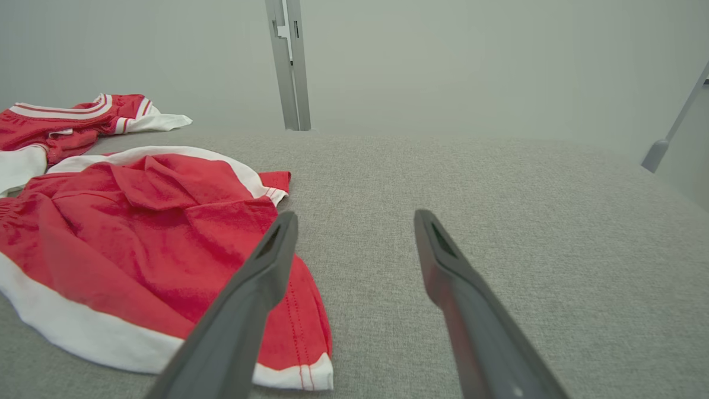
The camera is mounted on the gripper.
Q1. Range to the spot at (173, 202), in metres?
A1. about 0.233 metres

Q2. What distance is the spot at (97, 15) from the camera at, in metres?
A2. about 0.681 metres

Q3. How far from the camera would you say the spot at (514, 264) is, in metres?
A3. about 0.233 metres

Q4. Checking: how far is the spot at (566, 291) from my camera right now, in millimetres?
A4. about 214 millimetres

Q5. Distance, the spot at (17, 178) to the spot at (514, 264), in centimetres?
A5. about 52.6 centimetres

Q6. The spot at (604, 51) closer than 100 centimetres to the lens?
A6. yes

